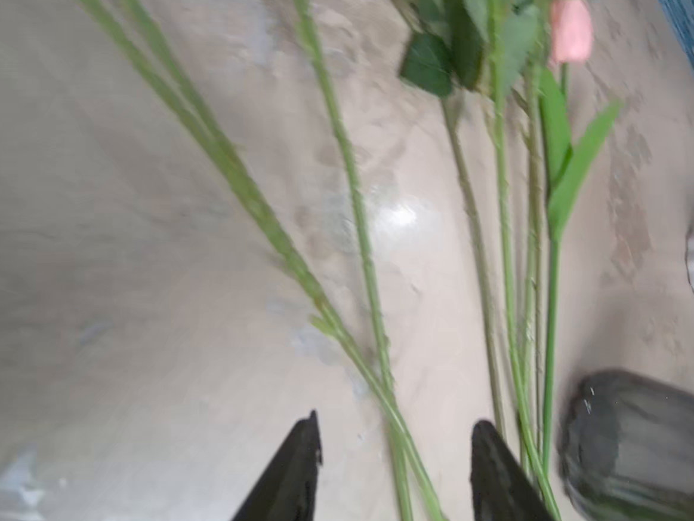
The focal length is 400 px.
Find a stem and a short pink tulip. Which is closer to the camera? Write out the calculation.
Stem: pixel (448, 116), depth ≈ 22.7 cm
Short pink tulip: pixel (571, 24), depth ≈ 26.8 cm
Compare the depths: 22.7 < 26.8
Answer: stem
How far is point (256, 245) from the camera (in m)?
0.155
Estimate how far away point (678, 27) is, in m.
0.510
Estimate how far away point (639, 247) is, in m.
0.384
